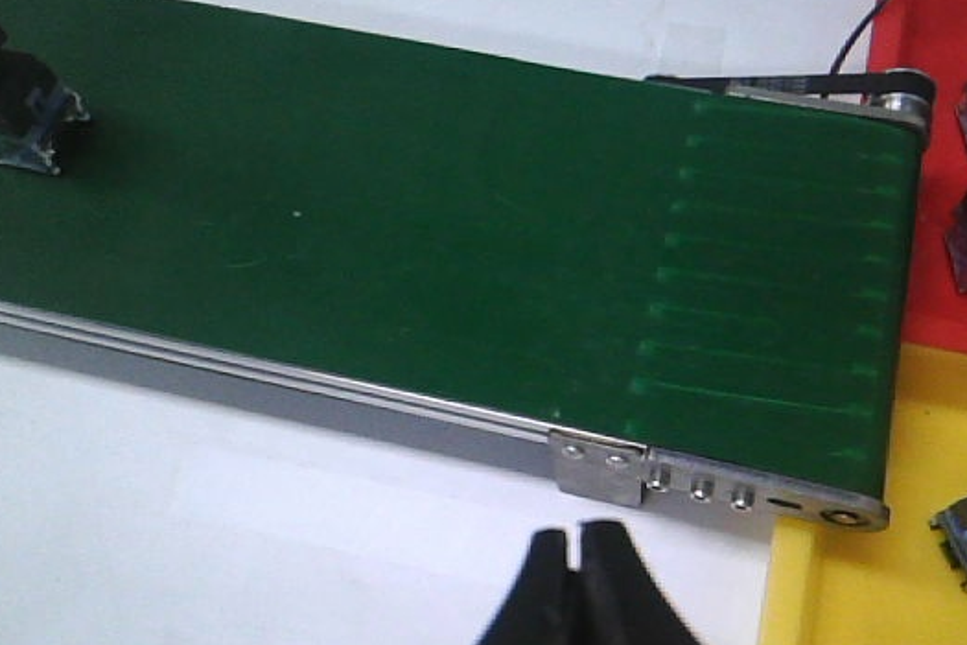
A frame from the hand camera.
If the gripper were to line up with the red tray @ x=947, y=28, would it shift left or right?
=> right
How far forward is the red tray, measured from the fingertips along where the gripper points?
=> approx. 15.2 in
